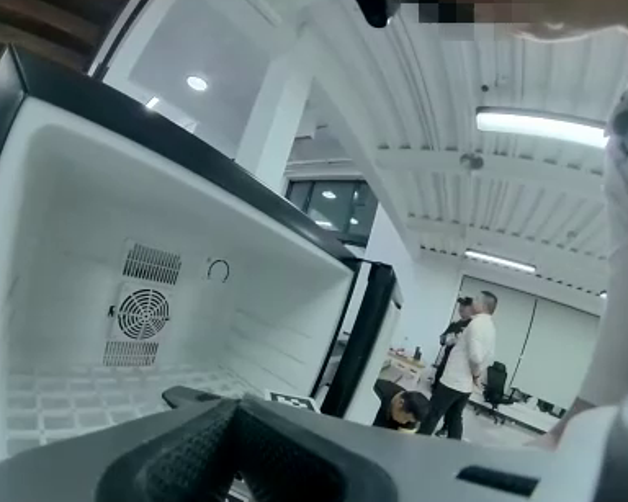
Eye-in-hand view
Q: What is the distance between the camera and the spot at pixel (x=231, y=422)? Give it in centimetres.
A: 8.1 cm
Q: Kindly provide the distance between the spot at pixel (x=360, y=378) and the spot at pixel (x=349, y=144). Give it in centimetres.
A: 261.3 cm
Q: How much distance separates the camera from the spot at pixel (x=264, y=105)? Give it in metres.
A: 1.497 m
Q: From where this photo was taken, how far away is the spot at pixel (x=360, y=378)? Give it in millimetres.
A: 346 mm
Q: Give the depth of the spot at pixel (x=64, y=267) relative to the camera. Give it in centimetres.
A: 19.3 cm
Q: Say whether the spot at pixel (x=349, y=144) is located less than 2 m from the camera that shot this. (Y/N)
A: N
